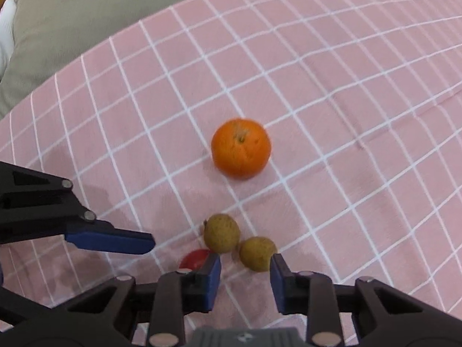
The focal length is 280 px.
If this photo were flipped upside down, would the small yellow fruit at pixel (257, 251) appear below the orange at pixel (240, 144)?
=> no
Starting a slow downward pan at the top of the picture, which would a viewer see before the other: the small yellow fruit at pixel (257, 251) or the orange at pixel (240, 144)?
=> the orange
